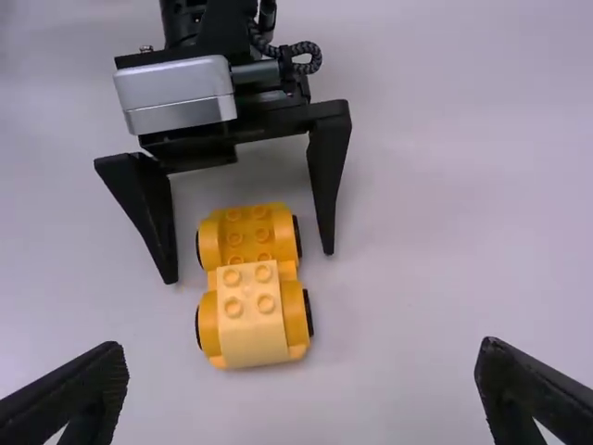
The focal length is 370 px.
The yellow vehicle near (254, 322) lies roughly 83 millimeters from the fingertips.
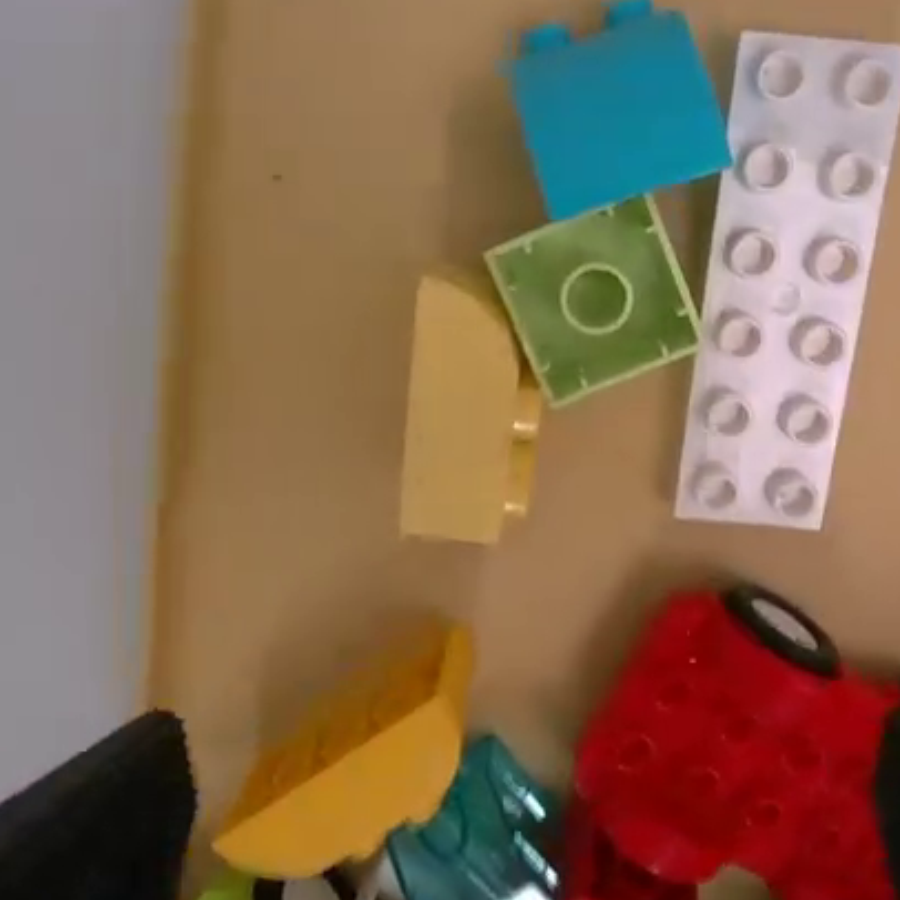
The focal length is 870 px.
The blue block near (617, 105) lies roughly 109 millimeters from the fingertips.
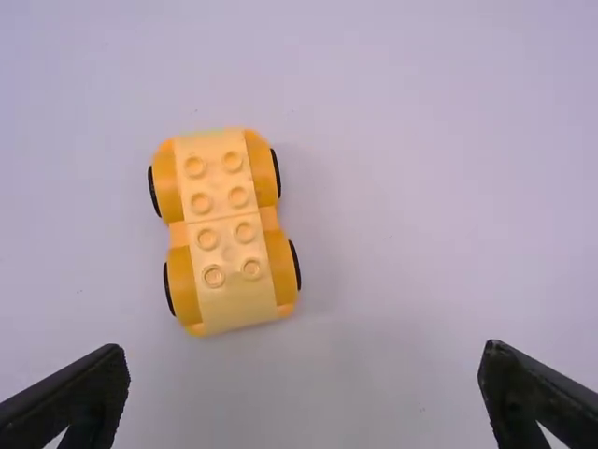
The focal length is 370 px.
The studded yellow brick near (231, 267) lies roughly 67 millimeters from the fingertips.
